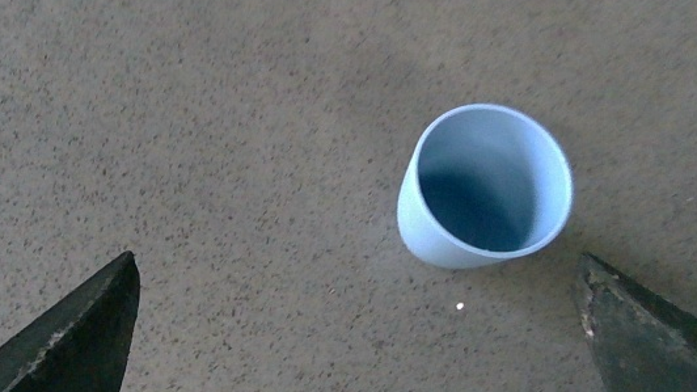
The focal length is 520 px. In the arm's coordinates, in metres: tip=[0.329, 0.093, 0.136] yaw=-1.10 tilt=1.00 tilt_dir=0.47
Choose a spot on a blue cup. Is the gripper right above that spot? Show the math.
Blue cup: pixel (486, 185)
Where the gripper would land: (307, 375)
Error right in the picture: about 0.109 m
Error up in the picture: about 0.107 m
Picture right, in the arm's axes = (cos(yaw), sin(yaw)) = (cos(-1.10), sin(-1.10)) = (0.454, -0.891)
Picture up, in the arm's axes = (-sin(yaw), cos(yaw)) = (0.891, 0.454)
Move = error right * picture right + error up * picture up = 0.109 * (0.454, -0.891) + 0.107 * (0.891, 0.454) = (0.145, -0.049) m
New position = tip + move = (0.329, 0.093) + (0.145, -0.049) = (0.474, 0.044) m
Distance to move = sqrt(0.145^2 + (-0.049)^2) = 0.153 m
Lined up (within 0.02 m)? 0.153 >= 0.02, so no
